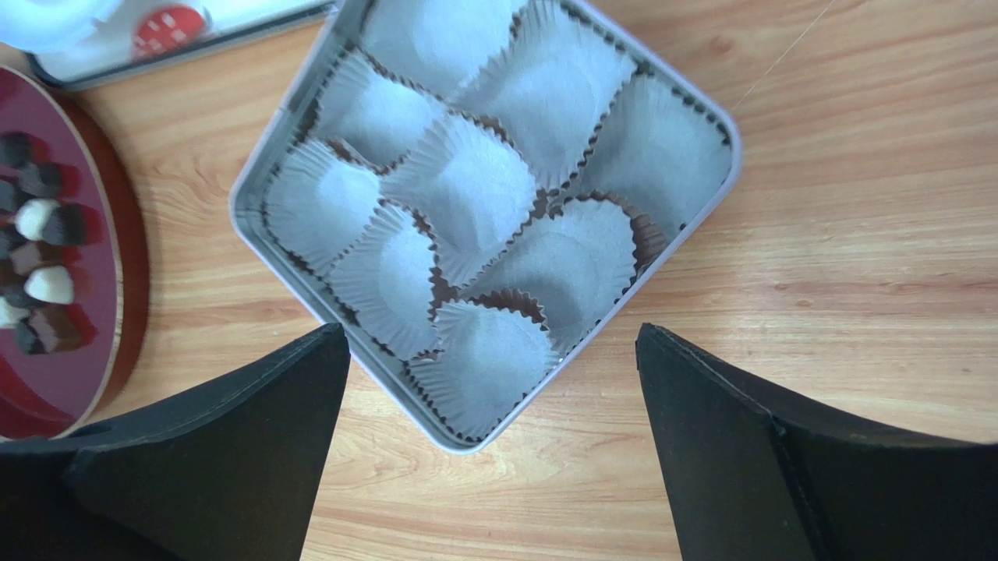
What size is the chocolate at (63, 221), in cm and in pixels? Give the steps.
True size: about 3.0 cm
Edge pixels: (63, 206), (63, 245)
Size in pixels = 245 - 206 = 39 px
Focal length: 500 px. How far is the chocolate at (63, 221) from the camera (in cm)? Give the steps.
Distance from the camera = focal length * true size / size in pixels = 500 * 3.0 / 39 = 38.5 cm
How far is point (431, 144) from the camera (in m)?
0.245
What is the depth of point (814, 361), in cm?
22.3
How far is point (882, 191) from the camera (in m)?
0.207
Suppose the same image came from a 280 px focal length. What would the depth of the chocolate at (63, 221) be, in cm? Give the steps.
Distance from the camera = focal length * true size / size in pixels = 280 * 3.0 / 39 = 21.5 cm
